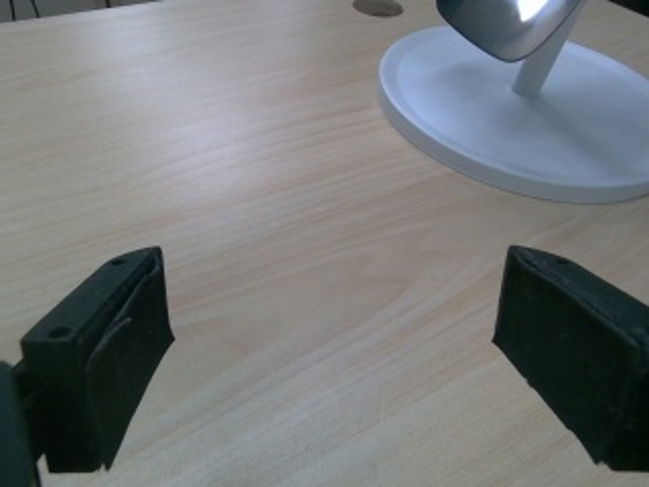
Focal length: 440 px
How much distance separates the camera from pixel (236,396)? 6.5 in
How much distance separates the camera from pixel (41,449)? 2.5 in
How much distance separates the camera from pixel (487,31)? 10.0 in
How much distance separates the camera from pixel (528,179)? 10.1 in
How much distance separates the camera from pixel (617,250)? 9.5 in
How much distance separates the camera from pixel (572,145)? 11.1 in
